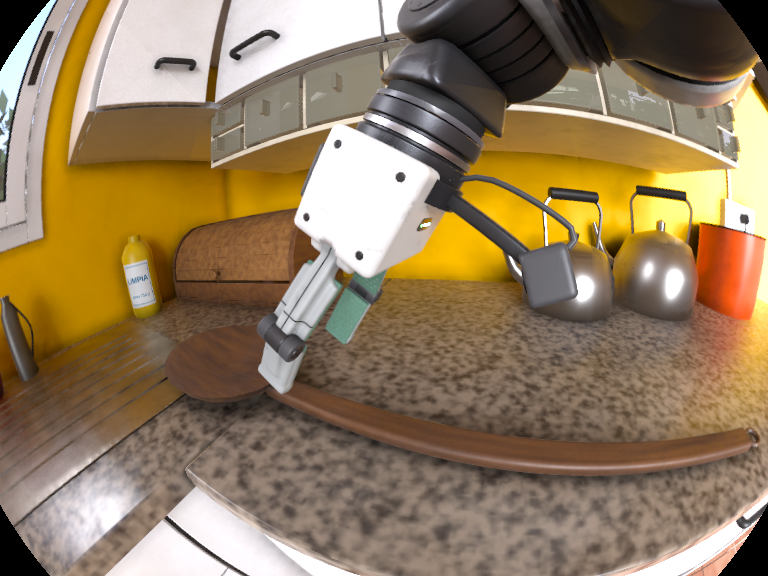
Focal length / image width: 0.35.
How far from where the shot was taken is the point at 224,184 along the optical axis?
780 millimetres

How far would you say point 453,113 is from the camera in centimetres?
9.4

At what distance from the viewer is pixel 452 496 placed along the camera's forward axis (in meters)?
0.13

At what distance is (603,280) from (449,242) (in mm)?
367

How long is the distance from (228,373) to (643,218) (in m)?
0.90

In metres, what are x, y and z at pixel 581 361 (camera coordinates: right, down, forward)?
(0.243, 0.090, 0.256)

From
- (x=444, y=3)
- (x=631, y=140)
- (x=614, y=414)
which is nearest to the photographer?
(x=444, y=3)

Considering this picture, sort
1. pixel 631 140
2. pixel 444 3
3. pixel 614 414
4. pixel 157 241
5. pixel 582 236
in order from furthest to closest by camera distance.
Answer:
pixel 157 241, pixel 582 236, pixel 631 140, pixel 614 414, pixel 444 3

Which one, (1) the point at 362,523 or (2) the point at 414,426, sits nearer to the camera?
(1) the point at 362,523

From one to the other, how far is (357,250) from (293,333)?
0.06m

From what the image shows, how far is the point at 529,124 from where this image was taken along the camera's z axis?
295mm

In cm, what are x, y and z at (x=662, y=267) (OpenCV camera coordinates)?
(51.0, -3.8, 29.3)

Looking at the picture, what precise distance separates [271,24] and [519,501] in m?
0.66

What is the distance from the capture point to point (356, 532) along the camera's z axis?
0.368 ft

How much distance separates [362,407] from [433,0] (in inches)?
10.55

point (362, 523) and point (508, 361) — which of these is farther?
point (508, 361)

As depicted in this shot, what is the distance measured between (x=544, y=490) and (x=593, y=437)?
0.242ft

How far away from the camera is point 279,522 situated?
11.4 cm

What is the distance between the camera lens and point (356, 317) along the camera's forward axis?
0.22 meters

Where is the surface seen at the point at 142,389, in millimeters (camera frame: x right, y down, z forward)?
(-308, 130, 222)

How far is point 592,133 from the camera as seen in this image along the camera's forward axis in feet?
0.88

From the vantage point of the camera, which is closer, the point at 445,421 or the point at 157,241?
the point at 445,421

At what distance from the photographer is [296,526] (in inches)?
4.45
